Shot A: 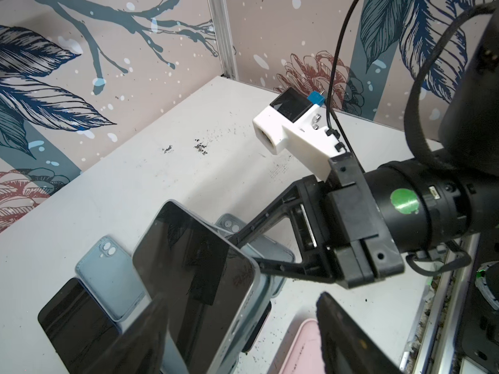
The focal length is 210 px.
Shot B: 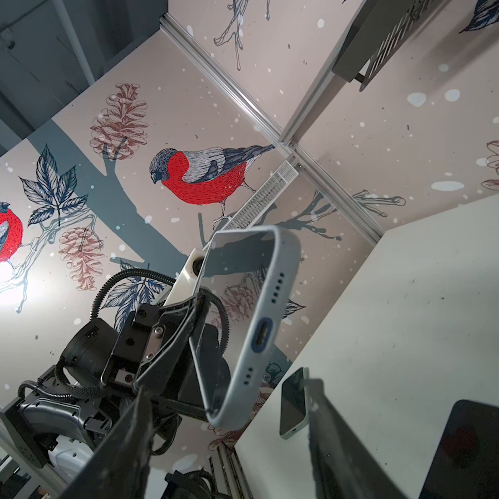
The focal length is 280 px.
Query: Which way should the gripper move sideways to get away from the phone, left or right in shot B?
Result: left
